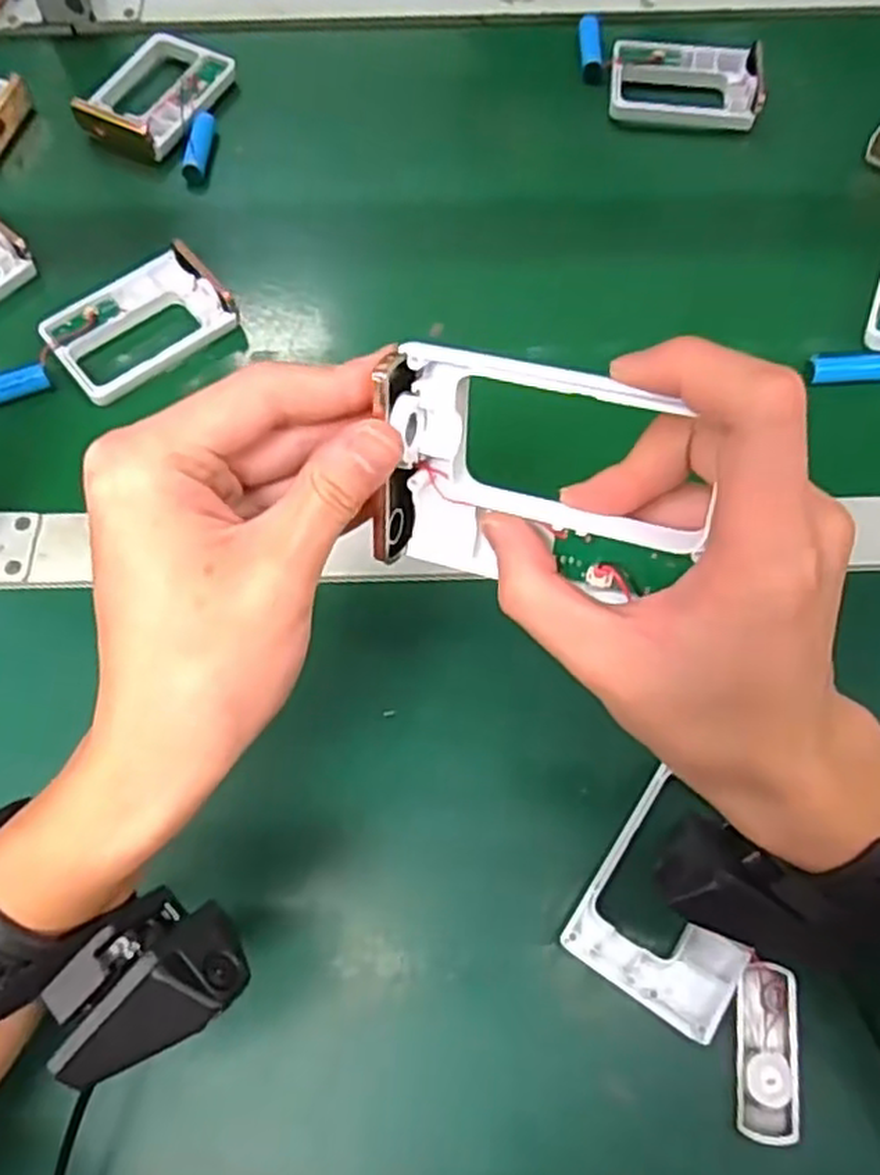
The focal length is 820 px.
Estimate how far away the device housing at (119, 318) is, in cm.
47.6
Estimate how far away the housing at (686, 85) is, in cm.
55.9
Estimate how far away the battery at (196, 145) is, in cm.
54.2
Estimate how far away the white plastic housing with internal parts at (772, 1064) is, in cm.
32.6
